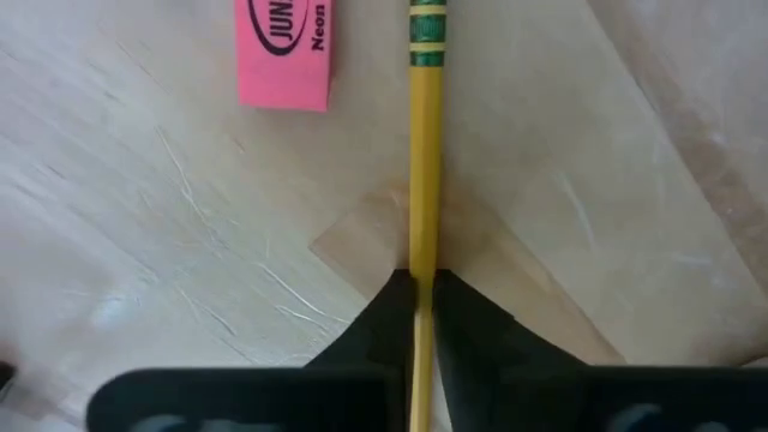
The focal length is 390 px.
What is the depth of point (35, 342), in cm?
8.5
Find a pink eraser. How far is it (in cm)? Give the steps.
Location: (288, 54)
Edges: (237, 55), (330, 55)
Apparent size = 330 - 237 = 93 px
Actual size ≈ 1.4 cm
Distance = focal length * actual size / apparent size = 390 * 1.4 / 93 = 5.9 cm
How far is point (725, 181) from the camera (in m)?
0.08
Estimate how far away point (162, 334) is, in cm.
8.6
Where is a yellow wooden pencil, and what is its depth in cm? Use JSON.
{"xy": [425, 143], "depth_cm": 7.0}
